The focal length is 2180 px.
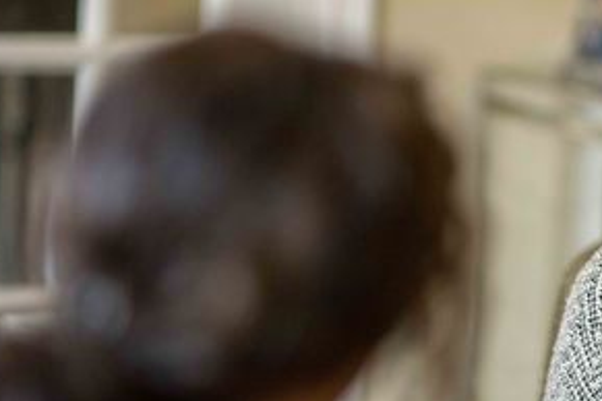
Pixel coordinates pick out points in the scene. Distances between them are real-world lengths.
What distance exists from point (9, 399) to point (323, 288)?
6.1 inches

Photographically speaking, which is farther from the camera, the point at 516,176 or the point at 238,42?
the point at 516,176

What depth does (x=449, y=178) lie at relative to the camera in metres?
1.08

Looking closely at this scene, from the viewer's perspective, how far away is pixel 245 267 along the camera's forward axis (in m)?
1.01

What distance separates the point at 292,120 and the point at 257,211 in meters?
0.05

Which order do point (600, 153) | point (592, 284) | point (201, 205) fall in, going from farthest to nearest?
point (600, 153) → point (592, 284) → point (201, 205)

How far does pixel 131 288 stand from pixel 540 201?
8.24 feet

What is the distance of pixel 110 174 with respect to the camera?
1.03 m

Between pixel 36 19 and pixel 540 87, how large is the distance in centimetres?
79

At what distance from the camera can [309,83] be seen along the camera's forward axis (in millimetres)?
1057

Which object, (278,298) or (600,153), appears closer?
(278,298)

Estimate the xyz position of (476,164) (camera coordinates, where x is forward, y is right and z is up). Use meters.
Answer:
(3.71, 0.30, 0.06)

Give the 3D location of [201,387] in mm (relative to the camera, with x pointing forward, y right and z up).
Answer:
(1026, -46, -88)

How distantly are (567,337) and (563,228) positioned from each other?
1375 mm

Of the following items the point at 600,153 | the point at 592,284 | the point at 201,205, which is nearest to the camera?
the point at 201,205

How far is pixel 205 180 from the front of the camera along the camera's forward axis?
1.01m

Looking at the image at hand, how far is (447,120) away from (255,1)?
2.37 meters

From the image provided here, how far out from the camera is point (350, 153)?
1.04m

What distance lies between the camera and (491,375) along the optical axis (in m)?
3.66

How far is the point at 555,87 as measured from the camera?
340 centimetres

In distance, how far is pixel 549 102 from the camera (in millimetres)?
3426

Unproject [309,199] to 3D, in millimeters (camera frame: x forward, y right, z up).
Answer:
(1026, 4, 0)
